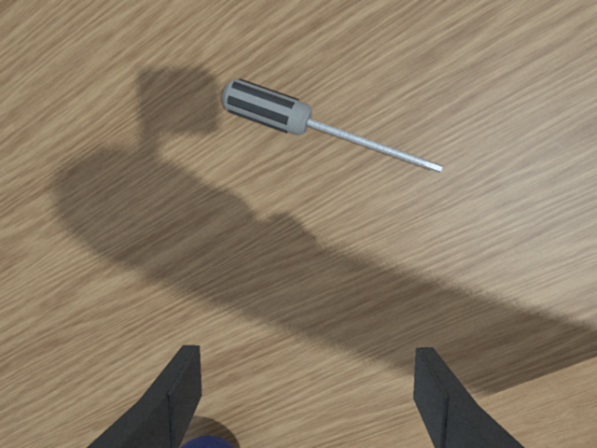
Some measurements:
What distance separates the screwdriver at x=296, y=117 from the camera, in millimetres? Answer in JSON.
Answer: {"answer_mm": 229}
Nearer to camera: the spot at pixel x=36, y=56, or the spot at pixel x=6, y=394? Answer in JSON.
Answer: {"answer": "spot at pixel x=36, y=56"}
What is the distance between the camera and the spot at pixel x=409, y=53, in millimetres? Answer in JSON.
Answer: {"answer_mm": 231}
Determine the distance from the screwdriver at x=296, y=117 to the spot at pixel x=6, y=394. [millimetres] Answer in JSON.
Answer: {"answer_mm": 335}
